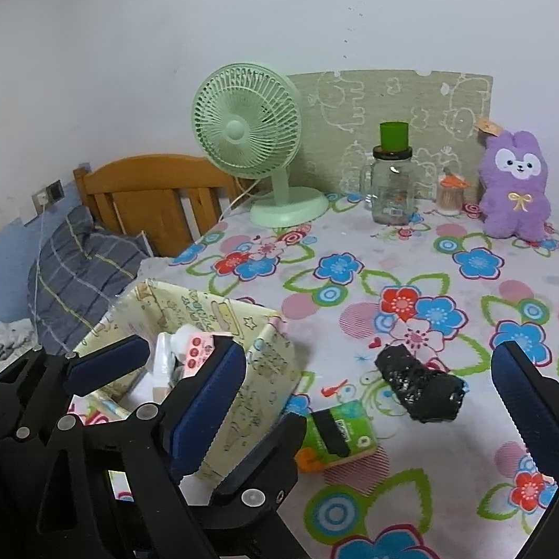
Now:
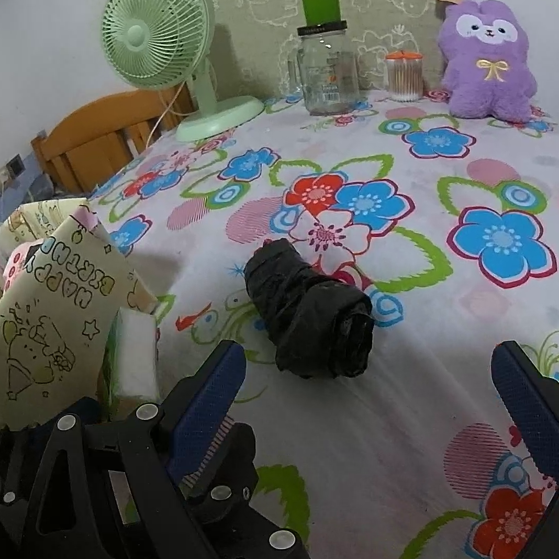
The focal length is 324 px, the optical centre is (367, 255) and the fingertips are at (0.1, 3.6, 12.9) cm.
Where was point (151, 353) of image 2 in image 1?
[307, 410]
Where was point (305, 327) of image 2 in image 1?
[435, 398]
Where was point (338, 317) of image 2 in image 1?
[453, 392]
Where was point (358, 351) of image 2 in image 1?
[457, 408]
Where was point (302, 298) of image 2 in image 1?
[428, 382]
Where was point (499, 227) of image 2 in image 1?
[519, 335]
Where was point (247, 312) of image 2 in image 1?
[378, 386]
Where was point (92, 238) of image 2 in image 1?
[281, 338]
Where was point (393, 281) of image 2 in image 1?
[461, 369]
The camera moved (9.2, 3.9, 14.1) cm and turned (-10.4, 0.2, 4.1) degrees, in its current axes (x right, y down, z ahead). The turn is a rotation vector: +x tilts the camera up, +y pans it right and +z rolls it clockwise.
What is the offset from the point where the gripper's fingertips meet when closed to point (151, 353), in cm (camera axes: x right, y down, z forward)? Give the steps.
In image 1: (307, 410)
Lens distortion: too large to triangulate
Estimated depth ≈ 15.2 cm
Right of the camera ≈ -12.6 cm
Down from the camera ≈ 5.7 cm
From the fingertips = (right, down, depth) - fingertips = (-12.6, 5.7, 15.2) - (0.1, 3.6, 12.9) = (-12.7, 2.1, 2.3) cm
Between the fingers? no
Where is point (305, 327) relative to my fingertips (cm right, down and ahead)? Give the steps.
In image 1: (435, 398)
Lens distortion: too large to triangulate
Estimated depth ≈ 13.8 cm
Right of the camera = (x - centre x) * depth / focal length = (305 - 367) * 13.8 / 324 = -2.6 cm
Down from the camera = (y - centre y) * depth / focal length = (327 - 255) * 13.8 / 324 = 3.1 cm
From the fingertips = (right, down, depth) - fingertips = (-2.6, 3.1, 13.8) - (0.1, 3.6, 12.9) = (-2.7, -0.5, 0.9) cm
Between the fingers? maybe
